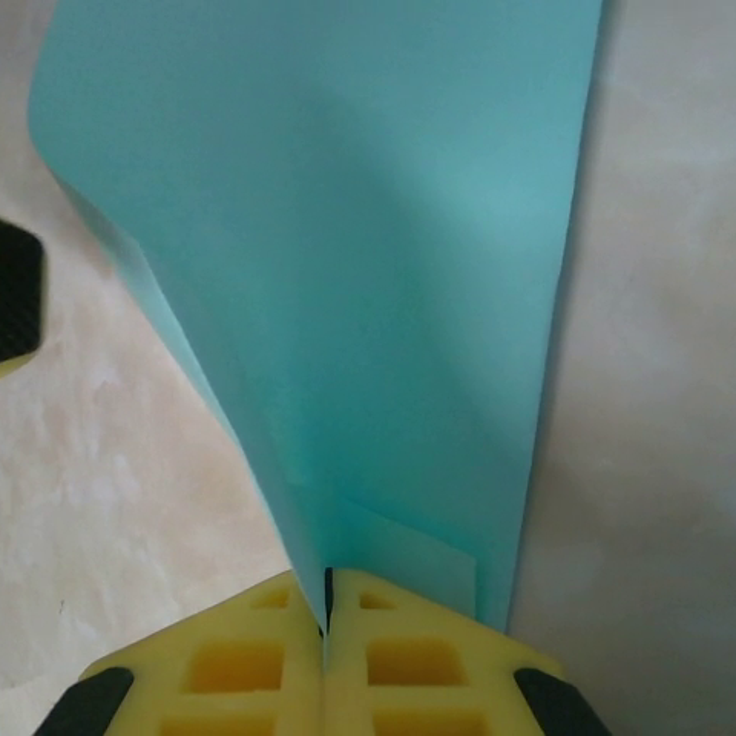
vertical gripper-frame offset to the turquoise paper at x=321, y=187?
A: 57 millimeters down
B: 57 millimeters up
B: 57 millimeters up

By how much, and which way, is the turquoise paper at x=321, y=187 off to the side of the gripper?
1 millimeter to the left

What is the projected distance from the fingertips to the turquoise paper at x=321, y=187 along the approach direction?
A: 64 millimeters
B: 32 millimeters
C: 125 millimeters
B: 32 millimeters

